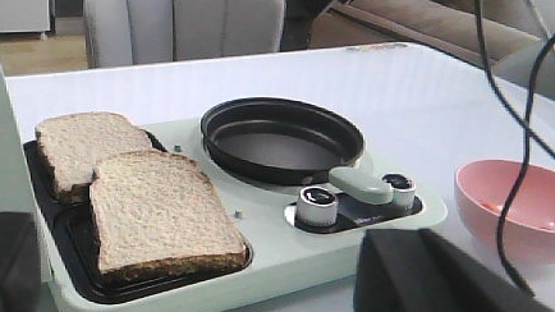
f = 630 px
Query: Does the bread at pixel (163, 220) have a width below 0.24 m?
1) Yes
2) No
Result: 1
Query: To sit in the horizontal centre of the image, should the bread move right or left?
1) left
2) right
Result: 2
